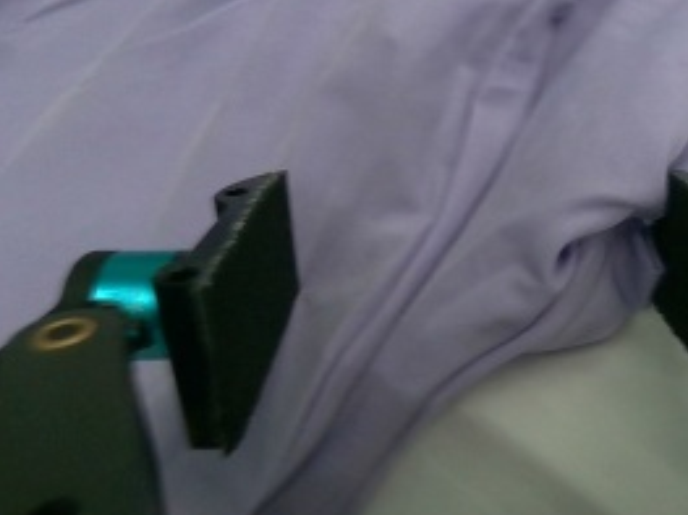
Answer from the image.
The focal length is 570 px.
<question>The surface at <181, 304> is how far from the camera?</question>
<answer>About 6.9 cm from the camera.</answer>
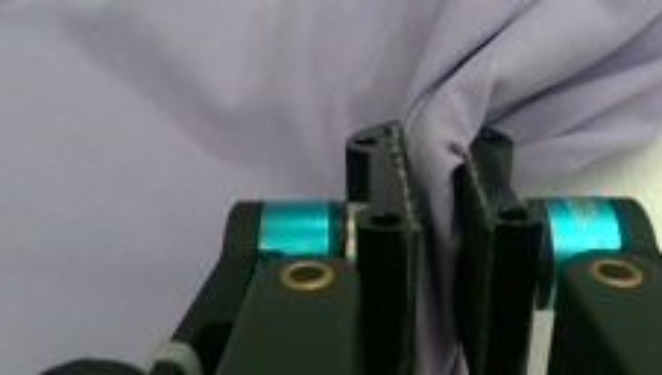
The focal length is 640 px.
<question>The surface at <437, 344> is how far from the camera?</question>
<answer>About 9.0 cm from the camera.</answer>
